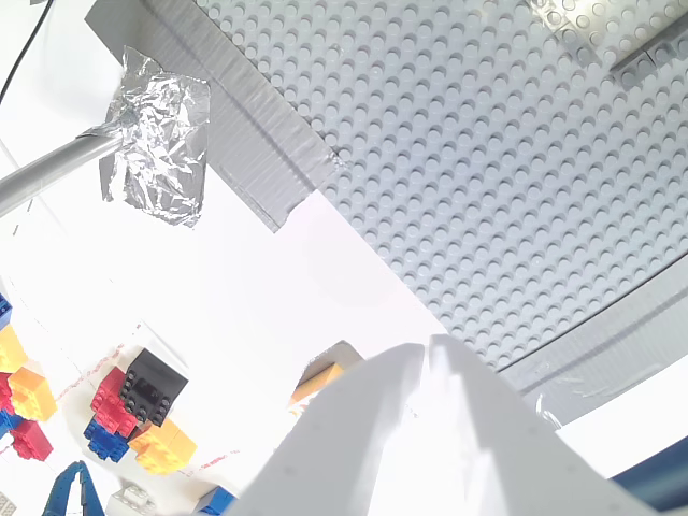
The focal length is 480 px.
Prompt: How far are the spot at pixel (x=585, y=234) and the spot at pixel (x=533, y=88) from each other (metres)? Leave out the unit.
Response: 0.065

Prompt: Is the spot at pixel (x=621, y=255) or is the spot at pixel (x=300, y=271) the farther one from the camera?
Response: spot at pixel (x=300, y=271)

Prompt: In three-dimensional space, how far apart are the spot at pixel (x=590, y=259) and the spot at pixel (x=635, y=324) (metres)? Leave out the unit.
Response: 0.044

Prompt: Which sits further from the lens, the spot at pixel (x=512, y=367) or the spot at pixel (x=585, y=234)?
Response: spot at pixel (x=512, y=367)

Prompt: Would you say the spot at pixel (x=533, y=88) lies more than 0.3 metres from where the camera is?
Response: no

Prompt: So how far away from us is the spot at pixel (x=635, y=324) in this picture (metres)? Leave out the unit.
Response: 0.197

